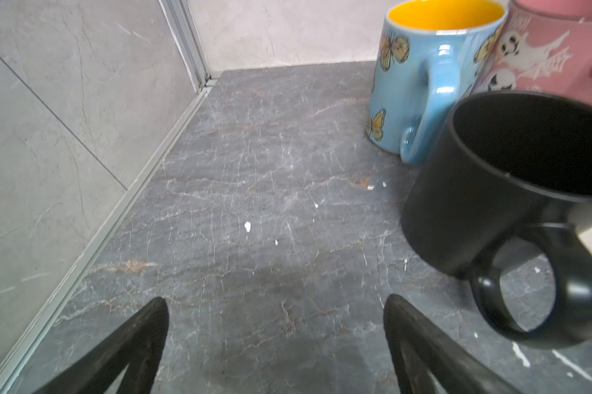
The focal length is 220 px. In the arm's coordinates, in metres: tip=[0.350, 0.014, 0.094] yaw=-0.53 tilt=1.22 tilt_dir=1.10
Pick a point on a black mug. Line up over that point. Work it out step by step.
Black mug: at (507, 178)
Going straight down, the gripper lands at: (292, 349)
Error right in the picture ≈ 0.111 m
Error up in the picture ≈ 0.044 m
Picture right, in the arm's axes = (cos(yaw), sin(yaw)) = (cos(-0.53), sin(-0.53)) = (0.863, -0.506)
Picture up, in the arm's axes = (-sin(yaw), cos(yaw)) = (0.506, 0.863)
Move = error right * picture right + error up * picture up = 0.111 * (0.863, -0.506) + 0.044 * (0.506, 0.863) = (0.118, -0.018) m
Goal = tip + move = (0.350, 0.014) + (0.118, -0.018) = (0.468, -0.004) m
Distance to move = sqrt(0.118^2 + (-0.018)^2) = 0.119 m
Lined up to begin with (within 0.02 m)? 0.119 >= 0.02, so no
